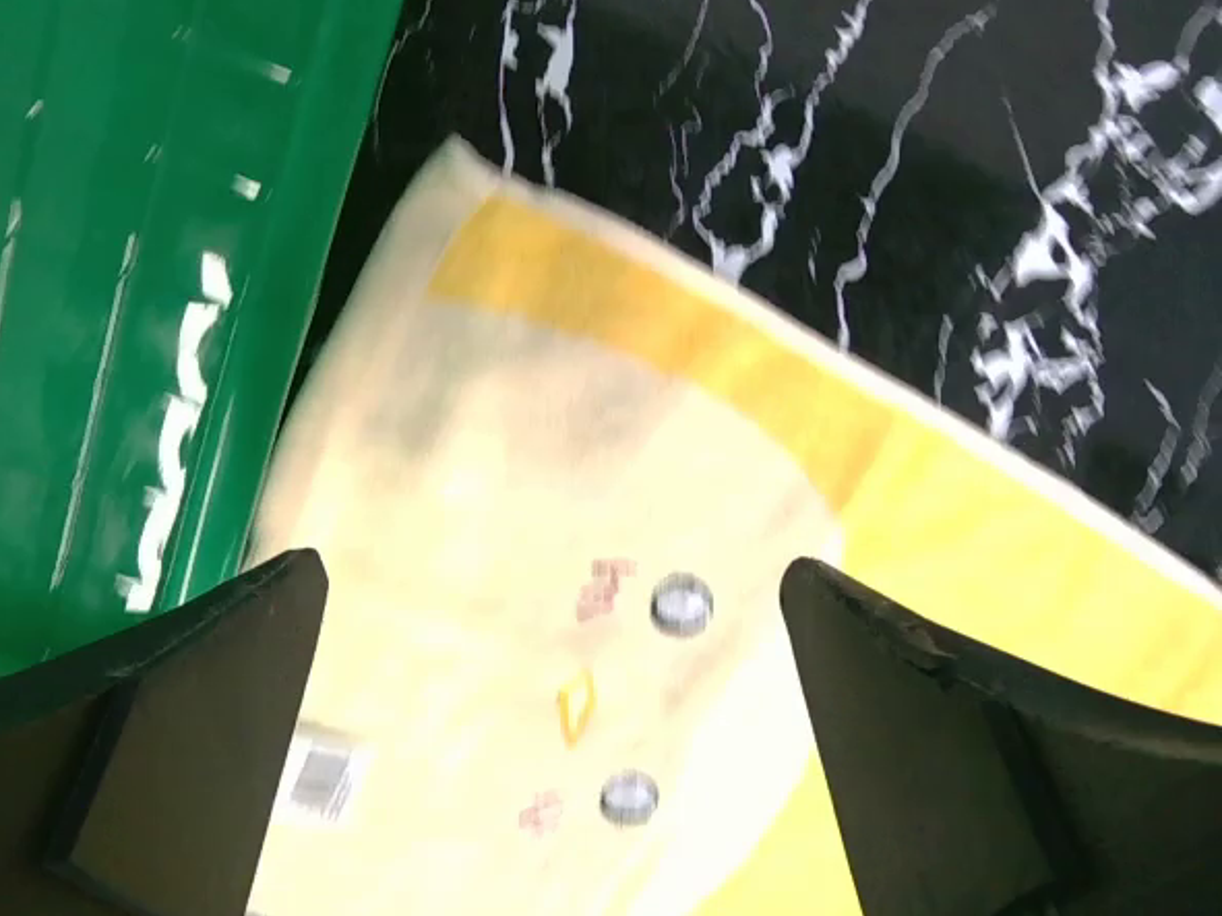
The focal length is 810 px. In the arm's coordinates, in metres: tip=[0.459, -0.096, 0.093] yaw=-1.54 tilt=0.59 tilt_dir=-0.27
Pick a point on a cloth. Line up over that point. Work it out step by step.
Cloth: at (582, 462)
Where the gripper would land: (499, 450)
Gap right in the picture ≈ 0.024 m
Gap up in the picture ≈ -0.004 m
Picture right, in the arm's axes = (cos(yaw), sin(yaw)) = (cos(-1.54), sin(-1.54)) = (0.031, -1.000)
Picture up, in the arm's axes = (-sin(yaw), cos(yaw)) = (1.000, 0.031)
Move = gap right × picture right + gap up × picture up = 0.024 × (0.031, -1.000) + (-0.004) × (1.000, 0.031) = (-0.003, -0.024) m
Goal = tip + move = (0.459, -0.096) + (-0.003, -0.024) = (0.456, -0.120) m
Length of the move = √((-0.003)² + (-0.024)²) = 0.024 m
Lined up to begin with (within 0.02 m)? 0.024 ≥ 0.02, so no
